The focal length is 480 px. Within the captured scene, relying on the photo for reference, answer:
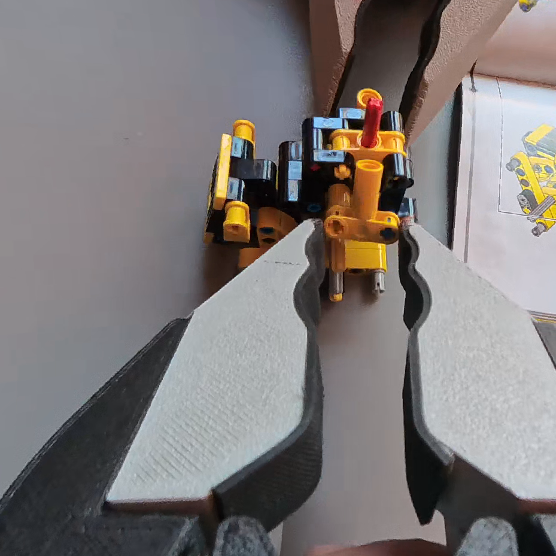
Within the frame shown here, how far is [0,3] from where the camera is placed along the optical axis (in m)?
0.253

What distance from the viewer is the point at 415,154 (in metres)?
0.203

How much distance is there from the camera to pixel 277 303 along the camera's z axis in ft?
0.331

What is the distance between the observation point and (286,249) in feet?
0.388

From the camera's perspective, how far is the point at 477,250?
0.592ft

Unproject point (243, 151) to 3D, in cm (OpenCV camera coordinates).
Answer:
(-0.9, -4.2, 16.0)

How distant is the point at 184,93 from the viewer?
0.225 m

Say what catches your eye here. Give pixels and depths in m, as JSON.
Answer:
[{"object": "red axle", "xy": [372, 121], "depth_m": 0.134}, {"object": "model", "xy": [286, 182], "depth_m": 0.148}]

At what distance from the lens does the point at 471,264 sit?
17.9 centimetres

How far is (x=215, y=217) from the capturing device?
0.164 metres

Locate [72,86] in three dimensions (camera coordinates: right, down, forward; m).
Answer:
(-0.086, -0.085, 0.230)
